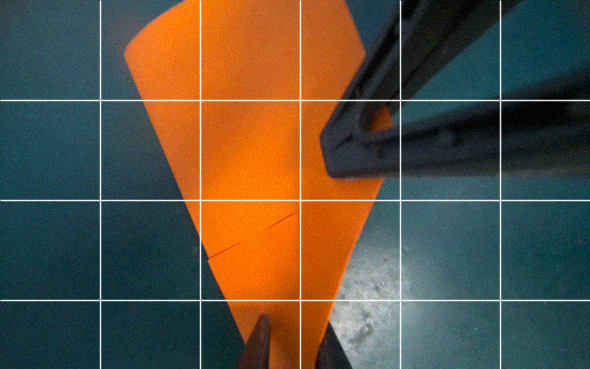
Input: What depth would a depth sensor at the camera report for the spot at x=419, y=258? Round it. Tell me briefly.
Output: It's about 12 centimeters away.
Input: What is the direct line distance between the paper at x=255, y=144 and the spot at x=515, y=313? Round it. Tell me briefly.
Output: About 17 centimeters apart.
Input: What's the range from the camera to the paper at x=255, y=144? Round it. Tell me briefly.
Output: 11 centimeters from the camera.
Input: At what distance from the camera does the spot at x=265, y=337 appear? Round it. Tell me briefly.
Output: Depth: 8 centimeters.
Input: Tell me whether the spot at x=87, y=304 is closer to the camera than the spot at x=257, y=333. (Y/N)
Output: N.
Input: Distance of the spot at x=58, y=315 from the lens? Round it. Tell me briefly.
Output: 10 centimeters.
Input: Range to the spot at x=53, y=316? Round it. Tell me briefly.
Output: That's 10 centimeters.
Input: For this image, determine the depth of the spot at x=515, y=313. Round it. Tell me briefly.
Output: Looks like 12 centimeters.
